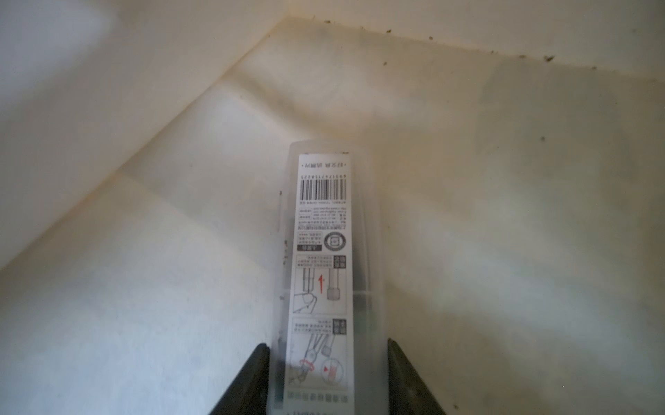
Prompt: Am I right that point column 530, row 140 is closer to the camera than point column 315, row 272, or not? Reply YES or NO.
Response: NO.

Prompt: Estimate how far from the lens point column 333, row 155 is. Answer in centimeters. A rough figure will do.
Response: 10cm.

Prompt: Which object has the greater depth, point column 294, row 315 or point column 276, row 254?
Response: Point column 276, row 254.

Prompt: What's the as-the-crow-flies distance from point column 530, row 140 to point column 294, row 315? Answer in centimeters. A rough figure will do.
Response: 13cm.

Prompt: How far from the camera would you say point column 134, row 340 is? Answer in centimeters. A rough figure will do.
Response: 10cm.

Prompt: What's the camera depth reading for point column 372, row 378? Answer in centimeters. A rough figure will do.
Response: 9cm.

